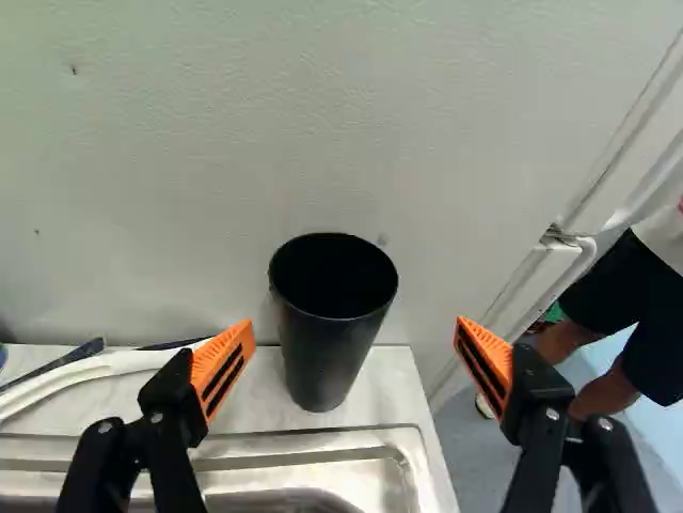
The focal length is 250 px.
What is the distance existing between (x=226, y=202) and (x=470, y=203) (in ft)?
0.63

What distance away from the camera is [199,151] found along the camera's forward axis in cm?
16.8

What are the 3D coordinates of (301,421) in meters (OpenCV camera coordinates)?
(-0.050, 0.154, 0.254)

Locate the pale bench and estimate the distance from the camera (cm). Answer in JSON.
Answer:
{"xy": [386, 393], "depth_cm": 28.7}

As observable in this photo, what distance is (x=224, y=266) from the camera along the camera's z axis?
9.10 inches

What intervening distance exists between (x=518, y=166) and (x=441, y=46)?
4.05 inches

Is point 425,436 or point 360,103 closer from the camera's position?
point 360,103

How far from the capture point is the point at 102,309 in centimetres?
25.0

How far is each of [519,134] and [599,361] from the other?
1919 mm

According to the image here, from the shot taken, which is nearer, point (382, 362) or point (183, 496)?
point (183, 496)

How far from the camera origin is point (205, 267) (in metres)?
0.23

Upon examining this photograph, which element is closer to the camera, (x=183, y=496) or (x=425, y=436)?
(x=183, y=496)

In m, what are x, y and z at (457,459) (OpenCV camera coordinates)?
(0.431, 0.780, 1.028)

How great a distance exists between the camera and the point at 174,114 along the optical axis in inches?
6.05

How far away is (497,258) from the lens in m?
0.25

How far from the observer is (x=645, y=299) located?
2.463 ft

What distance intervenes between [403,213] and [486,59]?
0.351 feet

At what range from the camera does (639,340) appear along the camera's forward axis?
2.466ft
